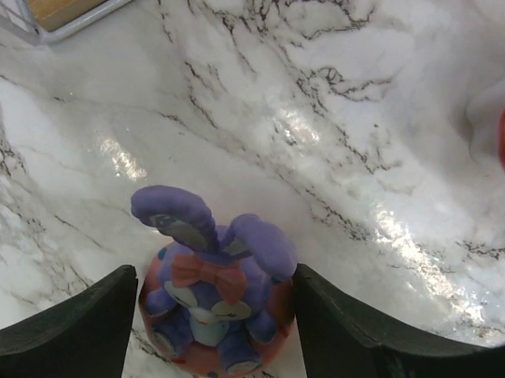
Input: Forward distance along the tool axis, fingertips to the wooden board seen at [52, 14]? Round it.
Output: Approximately 8 cm.
Input: How far does the wooden board sit to either side of the jaws? Round it.
Output: Left: 6 cm.
Input: how far to the purple bunny from the fingertips
Round it.
Output: Approximately 3 cm.
